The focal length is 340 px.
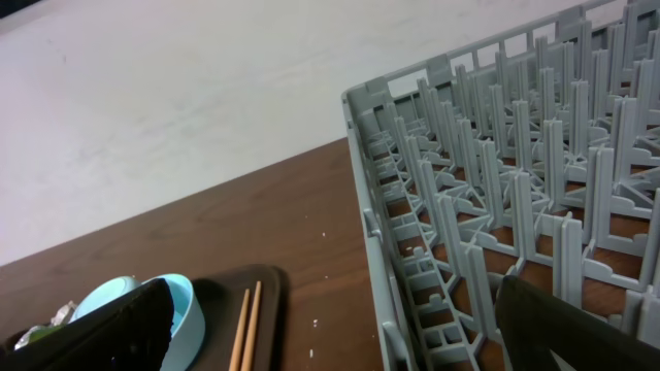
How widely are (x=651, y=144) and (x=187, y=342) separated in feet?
1.510

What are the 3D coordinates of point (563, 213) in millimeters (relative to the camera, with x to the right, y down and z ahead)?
(211, 26, 295)

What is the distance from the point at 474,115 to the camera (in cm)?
47.4

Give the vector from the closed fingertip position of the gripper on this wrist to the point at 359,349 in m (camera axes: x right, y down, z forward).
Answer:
(0.026, 0.095, 0.166)

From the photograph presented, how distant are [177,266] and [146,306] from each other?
1.355 feet

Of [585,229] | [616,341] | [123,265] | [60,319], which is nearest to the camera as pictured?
[616,341]

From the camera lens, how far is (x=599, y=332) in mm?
63

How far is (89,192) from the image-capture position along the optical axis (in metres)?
0.630

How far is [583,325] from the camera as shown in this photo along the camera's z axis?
66 millimetres

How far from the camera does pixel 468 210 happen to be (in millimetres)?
333

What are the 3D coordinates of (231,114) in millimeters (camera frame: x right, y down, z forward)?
(-165, -120, 578)

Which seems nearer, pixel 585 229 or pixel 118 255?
pixel 585 229

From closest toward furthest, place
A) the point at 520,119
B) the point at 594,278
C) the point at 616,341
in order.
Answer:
the point at 616,341
the point at 594,278
the point at 520,119

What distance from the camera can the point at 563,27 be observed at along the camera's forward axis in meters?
0.440

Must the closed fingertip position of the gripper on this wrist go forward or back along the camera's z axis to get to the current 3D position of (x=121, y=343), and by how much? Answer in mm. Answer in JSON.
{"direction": "back", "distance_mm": 21}

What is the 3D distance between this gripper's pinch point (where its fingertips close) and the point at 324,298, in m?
0.236

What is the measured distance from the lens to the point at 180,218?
22.64 inches

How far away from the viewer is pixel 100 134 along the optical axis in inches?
22.81

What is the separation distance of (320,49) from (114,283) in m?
0.428

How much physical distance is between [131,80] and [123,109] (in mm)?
54

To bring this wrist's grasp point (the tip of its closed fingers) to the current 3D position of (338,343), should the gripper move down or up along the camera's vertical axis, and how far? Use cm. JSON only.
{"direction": "down", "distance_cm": 9.6}

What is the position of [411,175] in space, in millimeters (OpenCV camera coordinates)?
(103, -10, 406)

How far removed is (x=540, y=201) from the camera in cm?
29.9

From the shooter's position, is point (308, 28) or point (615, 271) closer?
point (615, 271)

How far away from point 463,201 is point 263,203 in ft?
0.971

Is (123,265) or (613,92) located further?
(123,265)

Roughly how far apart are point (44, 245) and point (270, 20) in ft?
2.120
